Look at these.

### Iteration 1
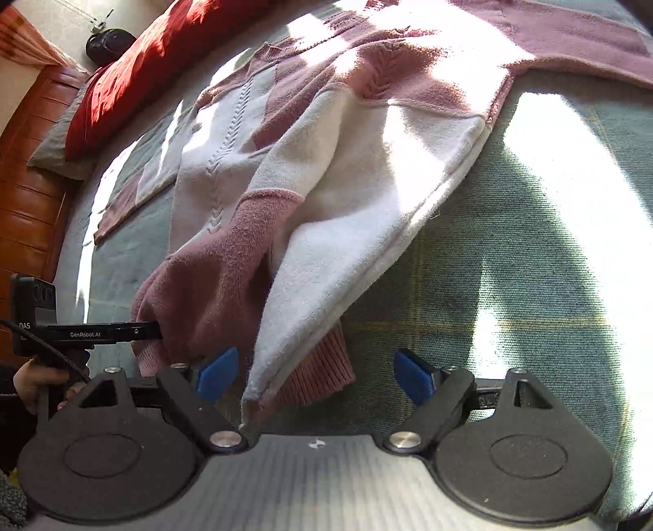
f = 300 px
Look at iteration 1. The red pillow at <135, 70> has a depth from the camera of 23.5 in.
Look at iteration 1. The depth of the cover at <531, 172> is 6.4 in.

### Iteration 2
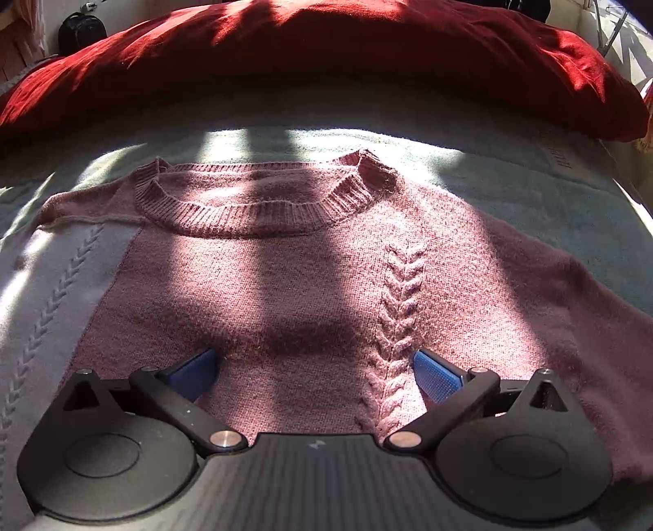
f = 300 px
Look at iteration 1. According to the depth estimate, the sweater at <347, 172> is 8.9 in from the camera.
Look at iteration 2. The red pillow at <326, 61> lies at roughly 12.8 in from the camera.
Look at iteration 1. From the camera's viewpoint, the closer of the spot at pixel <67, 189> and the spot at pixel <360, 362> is the spot at pixel <360, 362>.
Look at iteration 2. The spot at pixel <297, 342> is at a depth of 5.5 in.
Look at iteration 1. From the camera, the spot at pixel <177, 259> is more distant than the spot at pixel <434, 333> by 2.3 in.
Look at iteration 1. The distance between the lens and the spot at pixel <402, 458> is 2.1 in.
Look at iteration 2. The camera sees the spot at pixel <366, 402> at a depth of 4.8 in.
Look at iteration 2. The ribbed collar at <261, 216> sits 7.3 in from the camera.
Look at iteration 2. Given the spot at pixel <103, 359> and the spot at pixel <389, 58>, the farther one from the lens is the spot at pixel <389, 58>.
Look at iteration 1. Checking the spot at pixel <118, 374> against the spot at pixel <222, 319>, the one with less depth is the spot at pixel <118, 374>.
